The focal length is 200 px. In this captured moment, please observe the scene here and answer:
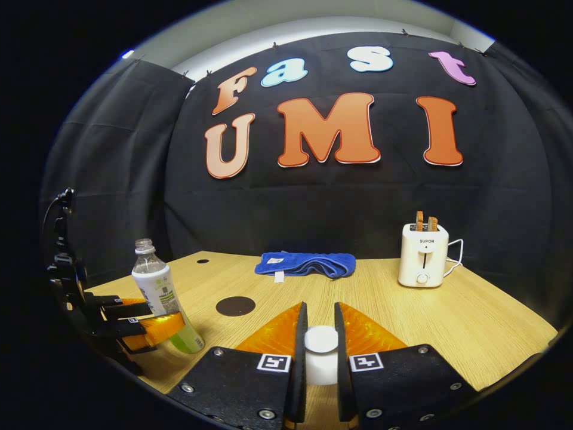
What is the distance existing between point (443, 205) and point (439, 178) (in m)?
0.107

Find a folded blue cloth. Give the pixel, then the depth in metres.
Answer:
(305, 264), 0.609 metres

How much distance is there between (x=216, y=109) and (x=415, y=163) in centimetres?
100.0

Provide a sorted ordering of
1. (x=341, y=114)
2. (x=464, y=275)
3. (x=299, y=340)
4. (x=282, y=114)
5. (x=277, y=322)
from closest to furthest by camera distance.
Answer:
(x=299, y=340) → (x=277, y=322) → (x=464, y=275) → (x=341, y=114) → (x=282, y=114)

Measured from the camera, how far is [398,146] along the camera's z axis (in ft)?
1.724

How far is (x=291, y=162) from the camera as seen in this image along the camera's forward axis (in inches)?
27.70

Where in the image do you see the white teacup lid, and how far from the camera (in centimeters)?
[321, 338], 9.5 centimeters

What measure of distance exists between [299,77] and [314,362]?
97.1 cm

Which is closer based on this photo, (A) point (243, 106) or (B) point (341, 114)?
(B) point (341, 114)

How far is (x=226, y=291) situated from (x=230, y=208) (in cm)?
45.6

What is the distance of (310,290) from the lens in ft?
1.571

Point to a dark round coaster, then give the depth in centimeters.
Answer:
[235, 306], 41.0 centimeters

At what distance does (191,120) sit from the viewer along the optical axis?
36.77 inches

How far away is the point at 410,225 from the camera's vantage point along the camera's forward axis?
519mm

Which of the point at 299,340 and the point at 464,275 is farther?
the point at 464,275

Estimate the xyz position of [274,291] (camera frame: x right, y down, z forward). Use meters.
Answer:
(-0.039, 0.237, 0.492)

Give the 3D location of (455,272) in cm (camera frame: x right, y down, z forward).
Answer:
(50.3, 19.8, 38.7)

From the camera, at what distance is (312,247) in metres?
0.726

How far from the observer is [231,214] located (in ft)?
2.787

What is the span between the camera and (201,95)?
0.901m
